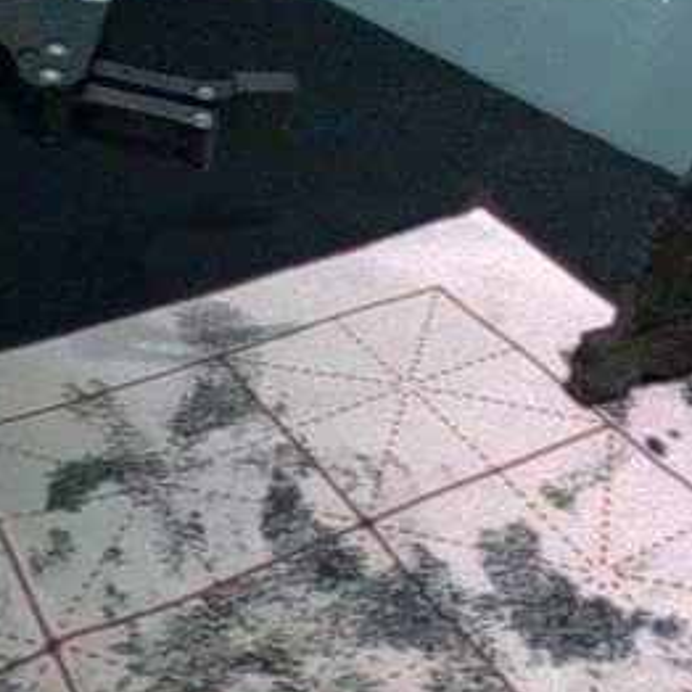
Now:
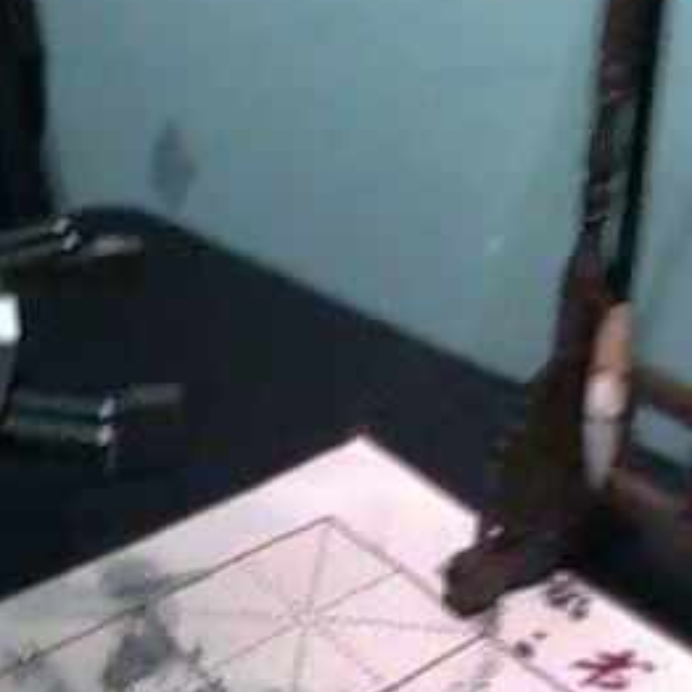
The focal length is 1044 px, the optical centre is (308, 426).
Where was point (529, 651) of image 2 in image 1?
[661, 448]
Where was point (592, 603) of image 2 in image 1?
out of view
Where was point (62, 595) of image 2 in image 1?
[134, 335]
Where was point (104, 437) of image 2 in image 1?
[203, 119]
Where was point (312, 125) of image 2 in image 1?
out of view
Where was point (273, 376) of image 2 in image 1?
[386, 139]
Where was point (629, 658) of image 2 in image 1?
out of view
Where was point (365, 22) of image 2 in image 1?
out of view
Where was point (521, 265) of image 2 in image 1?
out of view
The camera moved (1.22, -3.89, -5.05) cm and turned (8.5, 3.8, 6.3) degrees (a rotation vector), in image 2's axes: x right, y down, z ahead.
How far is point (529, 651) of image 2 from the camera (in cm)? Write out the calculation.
Match in image 1: (661, 448)
Lens distortion: small
Corrected for the turn = (661, 448) rotated by (-8.5, -3.8, -6.3) degrees = (598, 567)
Disparity in y = 567 - 651 = -84 px
Pixels from centre = 567 - 426 = 141 px
Depth = (focal length × move down - pixels from centre × move ahead) / disparity = (1044 × (-3.89) - 141 × (-5.05)) / (-84) = (-4061.16 - (-712.05)) / (-84) = -3349.11 / (-84) = 39.9 cm
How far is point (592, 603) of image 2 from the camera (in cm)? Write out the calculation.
Match in image 1: out of view, so can't triangulate
Depth ≈ 41.2 cm
